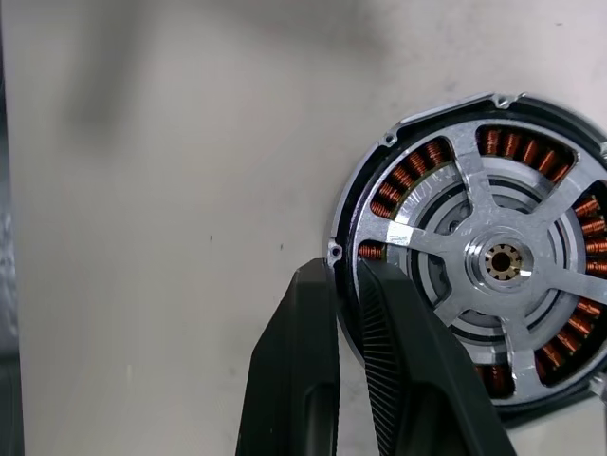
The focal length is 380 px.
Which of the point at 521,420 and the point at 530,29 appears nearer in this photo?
the point at 521,420

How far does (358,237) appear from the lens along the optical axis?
11.2 cm

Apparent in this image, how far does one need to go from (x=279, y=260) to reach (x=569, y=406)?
0.095 m

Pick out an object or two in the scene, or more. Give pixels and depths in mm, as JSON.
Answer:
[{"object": "motor housing", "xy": [430, 154], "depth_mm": 114}, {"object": "spoked rotor", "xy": [501, 260], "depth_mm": 107}]

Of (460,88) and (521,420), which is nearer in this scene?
(521,420)

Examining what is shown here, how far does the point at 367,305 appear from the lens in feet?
0.274

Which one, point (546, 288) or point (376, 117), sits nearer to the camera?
point (546, 288)

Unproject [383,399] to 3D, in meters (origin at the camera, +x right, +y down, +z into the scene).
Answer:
(0.015, 0.030, 0.066)

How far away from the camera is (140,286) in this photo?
120 millimetres

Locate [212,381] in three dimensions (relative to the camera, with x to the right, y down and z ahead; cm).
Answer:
(-2.9, 5.1, 12.3)

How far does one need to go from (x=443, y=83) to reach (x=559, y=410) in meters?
0.116

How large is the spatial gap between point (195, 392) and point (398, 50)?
14.2 centimetres

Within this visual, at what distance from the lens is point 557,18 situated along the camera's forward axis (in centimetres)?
15.4

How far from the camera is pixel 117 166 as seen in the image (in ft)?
0.392

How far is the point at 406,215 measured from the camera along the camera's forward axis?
4.42 inches

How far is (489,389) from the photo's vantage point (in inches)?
4.16

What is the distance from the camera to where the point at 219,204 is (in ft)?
0.413
